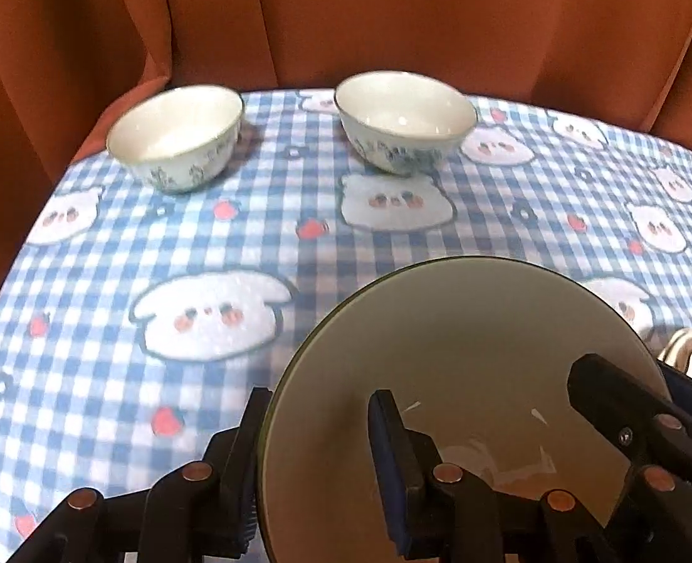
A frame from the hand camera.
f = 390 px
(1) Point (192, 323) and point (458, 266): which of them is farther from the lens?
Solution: point (192, 323)
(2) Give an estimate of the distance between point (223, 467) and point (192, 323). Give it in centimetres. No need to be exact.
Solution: about 19 cm
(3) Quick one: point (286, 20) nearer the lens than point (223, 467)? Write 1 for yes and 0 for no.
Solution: 0
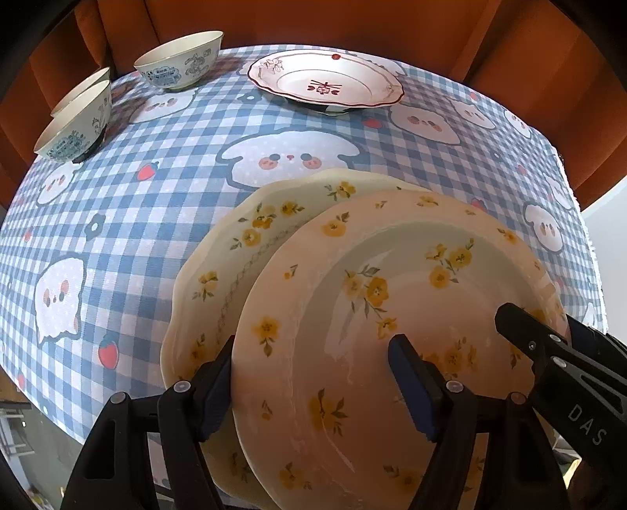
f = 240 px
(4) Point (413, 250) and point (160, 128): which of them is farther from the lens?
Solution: point (160, 128)
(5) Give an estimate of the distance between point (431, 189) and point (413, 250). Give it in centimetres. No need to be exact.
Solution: about 11 cm
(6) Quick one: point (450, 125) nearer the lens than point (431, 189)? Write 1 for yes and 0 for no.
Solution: 0
